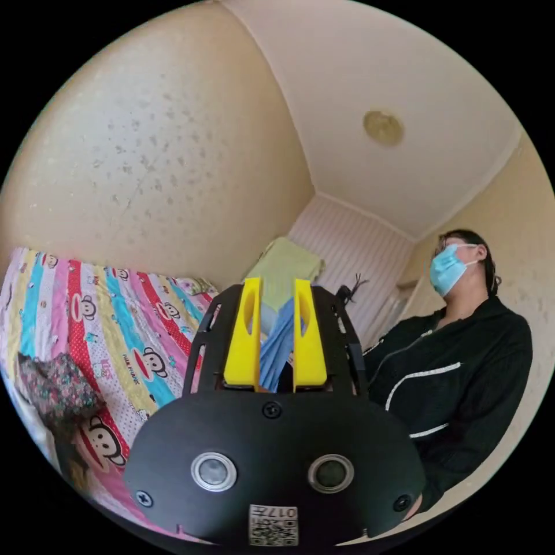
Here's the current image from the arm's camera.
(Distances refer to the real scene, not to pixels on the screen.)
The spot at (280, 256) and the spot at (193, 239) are five feet apart.
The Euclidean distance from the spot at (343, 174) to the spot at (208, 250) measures eight feet.
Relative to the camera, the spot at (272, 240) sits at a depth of nine feet.
